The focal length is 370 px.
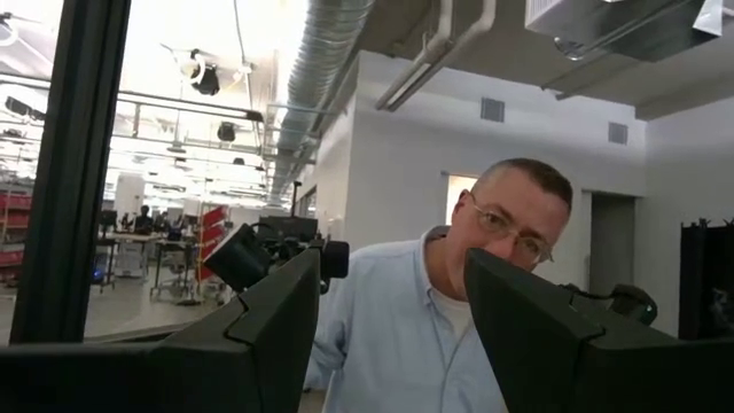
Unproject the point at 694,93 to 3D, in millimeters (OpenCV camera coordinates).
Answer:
(3687, -1236, 4121)

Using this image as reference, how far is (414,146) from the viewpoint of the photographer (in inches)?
155.55

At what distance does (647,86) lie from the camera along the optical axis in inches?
163.73

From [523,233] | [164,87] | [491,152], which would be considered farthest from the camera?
[164,87]

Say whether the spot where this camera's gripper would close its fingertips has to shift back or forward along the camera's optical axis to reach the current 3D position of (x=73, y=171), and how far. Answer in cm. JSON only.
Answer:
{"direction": "forward", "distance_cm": 11.0}

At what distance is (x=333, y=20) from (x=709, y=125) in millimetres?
4285

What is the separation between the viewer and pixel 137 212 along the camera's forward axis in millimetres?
4707

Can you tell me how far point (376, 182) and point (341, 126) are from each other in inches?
34.55

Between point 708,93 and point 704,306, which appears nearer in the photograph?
point 704,306

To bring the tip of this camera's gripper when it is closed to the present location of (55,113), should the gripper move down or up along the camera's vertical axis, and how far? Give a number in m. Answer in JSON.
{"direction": "up", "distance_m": 0.072}

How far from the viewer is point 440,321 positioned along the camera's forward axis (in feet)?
2.262

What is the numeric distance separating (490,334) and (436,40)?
260.5 centimetres

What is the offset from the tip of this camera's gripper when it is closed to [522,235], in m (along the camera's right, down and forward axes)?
(0.224, 0.028, 0.442)

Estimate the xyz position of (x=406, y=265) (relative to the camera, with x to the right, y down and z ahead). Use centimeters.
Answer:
(8.1, 11.7, 71.8)

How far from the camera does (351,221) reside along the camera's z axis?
372.2 centimetres

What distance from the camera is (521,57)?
3743 millimetres

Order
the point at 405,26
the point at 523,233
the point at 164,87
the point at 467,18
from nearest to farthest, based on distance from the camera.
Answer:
the point at 523,233
the point at 467,18
the point at 405,26
the point at 164,87

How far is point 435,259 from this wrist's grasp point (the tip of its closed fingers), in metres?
0.616

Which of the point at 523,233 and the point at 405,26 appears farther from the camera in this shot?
the point at 405,26

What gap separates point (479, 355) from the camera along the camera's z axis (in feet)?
2.254

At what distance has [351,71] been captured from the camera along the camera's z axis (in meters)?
4.033

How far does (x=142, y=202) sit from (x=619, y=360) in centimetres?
553.4

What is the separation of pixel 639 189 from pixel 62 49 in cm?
581.9

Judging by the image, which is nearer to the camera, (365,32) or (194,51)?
(365,32)

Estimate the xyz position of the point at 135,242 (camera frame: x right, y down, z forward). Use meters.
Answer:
(-2.605, 0.436, 4.236)

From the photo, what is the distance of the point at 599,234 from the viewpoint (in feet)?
15.552

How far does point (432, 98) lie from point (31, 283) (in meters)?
4.091
